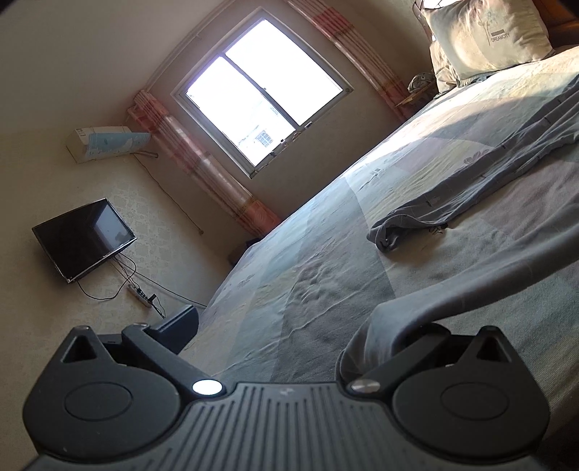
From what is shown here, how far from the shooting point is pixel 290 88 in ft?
8.072

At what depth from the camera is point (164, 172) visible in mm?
2642

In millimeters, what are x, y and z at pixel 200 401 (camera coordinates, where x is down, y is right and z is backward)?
(38, -21, -56)

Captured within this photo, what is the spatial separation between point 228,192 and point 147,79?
170.7 cm

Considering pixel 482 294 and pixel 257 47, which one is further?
pixel 257 47

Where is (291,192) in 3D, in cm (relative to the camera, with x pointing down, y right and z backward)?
(-53.0, 5.4, -271.0)

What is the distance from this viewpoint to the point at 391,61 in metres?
2.042

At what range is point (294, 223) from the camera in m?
1.433

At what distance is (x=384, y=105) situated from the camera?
7.363 ft

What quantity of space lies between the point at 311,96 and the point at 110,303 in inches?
100.42

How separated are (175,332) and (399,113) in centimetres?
265.8

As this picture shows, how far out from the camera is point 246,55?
93.31 inches

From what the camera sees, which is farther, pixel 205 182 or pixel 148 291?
pixel 205 182

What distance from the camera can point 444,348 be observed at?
7.9cm

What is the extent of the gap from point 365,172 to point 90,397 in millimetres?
1187

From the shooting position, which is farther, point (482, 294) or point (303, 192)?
point (303, 192)

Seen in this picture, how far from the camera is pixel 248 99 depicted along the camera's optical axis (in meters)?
2.569
